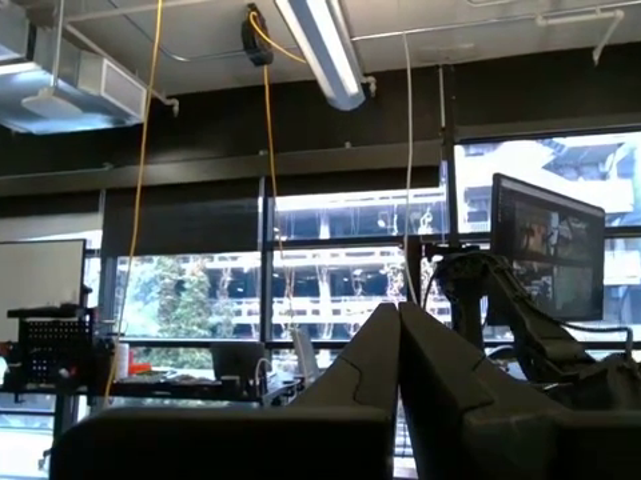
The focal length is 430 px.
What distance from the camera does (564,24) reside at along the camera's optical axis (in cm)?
266.9

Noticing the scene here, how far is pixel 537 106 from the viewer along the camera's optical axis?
2899mm

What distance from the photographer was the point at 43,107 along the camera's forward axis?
3.201 metres

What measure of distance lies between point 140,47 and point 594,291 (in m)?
3.152

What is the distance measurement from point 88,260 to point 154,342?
847 mm

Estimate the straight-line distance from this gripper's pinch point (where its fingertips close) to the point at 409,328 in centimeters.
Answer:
2.2

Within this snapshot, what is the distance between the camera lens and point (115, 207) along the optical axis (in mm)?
3540

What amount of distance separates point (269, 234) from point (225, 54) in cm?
131.2

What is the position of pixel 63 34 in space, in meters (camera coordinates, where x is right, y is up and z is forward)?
(-1.678, 1.353, 2.962)

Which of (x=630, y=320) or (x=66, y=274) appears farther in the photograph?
(x=66, y=274)

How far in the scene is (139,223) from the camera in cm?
350.9

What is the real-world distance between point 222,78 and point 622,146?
292.8 cm

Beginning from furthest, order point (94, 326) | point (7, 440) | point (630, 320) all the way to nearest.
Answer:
point (7, 440)
point (630, 320)
point (94, 326)

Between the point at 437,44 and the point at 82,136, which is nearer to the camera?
the point at 437,44

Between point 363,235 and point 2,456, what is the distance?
112.19 inches

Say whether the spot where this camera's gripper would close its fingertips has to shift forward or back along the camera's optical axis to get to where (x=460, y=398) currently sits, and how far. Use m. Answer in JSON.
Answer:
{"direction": "back", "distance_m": 0.048}

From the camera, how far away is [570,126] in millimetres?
2818

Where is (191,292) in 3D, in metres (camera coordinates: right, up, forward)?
(-0.975, -0.404, 3.379)

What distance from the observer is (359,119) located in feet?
10.485

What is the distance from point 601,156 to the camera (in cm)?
280.8

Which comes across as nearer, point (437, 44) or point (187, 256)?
point (437, 44)

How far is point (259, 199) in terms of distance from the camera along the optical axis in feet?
10.873

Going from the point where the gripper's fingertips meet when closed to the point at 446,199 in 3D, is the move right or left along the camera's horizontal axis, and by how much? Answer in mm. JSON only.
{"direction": "right", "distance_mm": 879}

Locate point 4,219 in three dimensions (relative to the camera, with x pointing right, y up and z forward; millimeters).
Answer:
(-2598, 169, 3754)

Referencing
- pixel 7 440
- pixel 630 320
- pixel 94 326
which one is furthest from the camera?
pixel 7 440

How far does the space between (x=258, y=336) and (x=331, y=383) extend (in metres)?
3.256

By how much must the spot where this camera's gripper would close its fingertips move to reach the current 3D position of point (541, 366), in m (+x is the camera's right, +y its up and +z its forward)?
(0.261, -0.140, 0.415)
